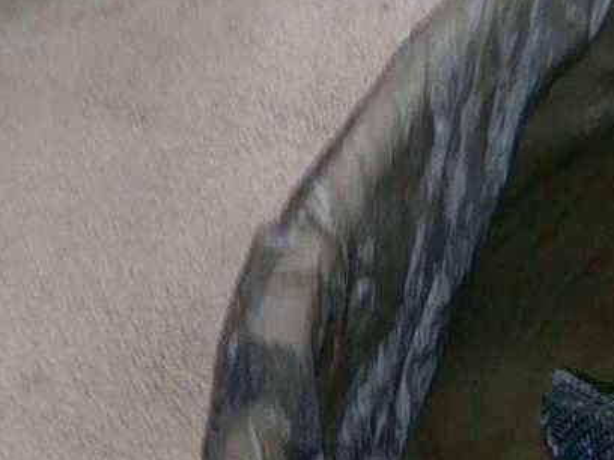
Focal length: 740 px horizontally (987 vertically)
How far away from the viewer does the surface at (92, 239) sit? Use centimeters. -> 47.6 cm
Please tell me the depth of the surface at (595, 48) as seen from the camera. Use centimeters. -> 18.7 cm
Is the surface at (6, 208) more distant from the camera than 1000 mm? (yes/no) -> no
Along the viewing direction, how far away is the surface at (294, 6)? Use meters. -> 0.581 m
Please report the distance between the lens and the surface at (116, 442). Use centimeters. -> 41.1 cm
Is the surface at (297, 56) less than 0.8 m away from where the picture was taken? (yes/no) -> yes
